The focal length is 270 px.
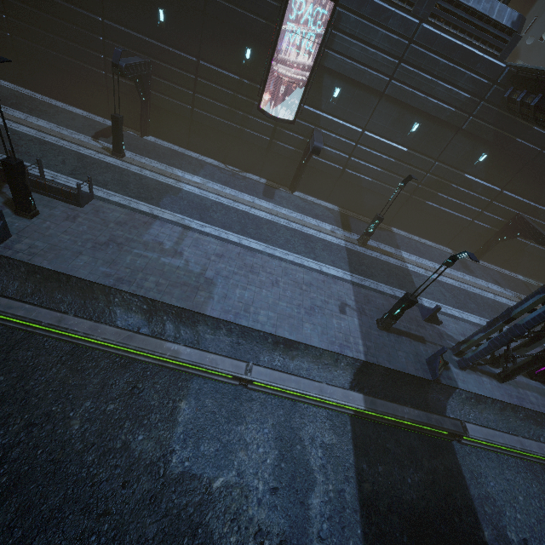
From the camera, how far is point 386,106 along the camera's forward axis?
18.4m

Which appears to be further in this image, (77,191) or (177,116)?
(177,116)

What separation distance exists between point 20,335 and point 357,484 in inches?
510

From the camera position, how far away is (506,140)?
18.8m

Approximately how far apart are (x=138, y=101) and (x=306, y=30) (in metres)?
12.4

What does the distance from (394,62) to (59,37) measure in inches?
841

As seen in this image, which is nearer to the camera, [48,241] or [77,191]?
[48,241]

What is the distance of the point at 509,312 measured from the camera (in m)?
12.4

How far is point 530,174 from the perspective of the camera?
2030 centimetres

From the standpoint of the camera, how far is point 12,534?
256 inches

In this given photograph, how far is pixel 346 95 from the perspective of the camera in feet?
59.7

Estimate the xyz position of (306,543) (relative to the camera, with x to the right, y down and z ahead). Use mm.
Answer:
(1028, 8087, 8125)

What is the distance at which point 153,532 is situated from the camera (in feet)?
23.8

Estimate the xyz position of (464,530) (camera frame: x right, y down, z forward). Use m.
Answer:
(6.91, 9.28, 9.81)

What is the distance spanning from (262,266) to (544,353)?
45.7 feet

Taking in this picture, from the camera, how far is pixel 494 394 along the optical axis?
13.6m

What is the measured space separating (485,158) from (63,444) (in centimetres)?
2788

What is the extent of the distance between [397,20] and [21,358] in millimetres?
23928

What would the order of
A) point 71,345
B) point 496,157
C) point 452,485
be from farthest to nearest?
point 496,157 > point 452,485 > point 71,345

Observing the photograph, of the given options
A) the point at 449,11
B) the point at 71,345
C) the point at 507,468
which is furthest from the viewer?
the point at 449,11

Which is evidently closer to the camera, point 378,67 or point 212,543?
point 212,543

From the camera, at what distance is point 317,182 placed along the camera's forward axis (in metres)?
22.3

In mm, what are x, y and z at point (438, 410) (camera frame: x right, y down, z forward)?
(7854, 6562, 12922)
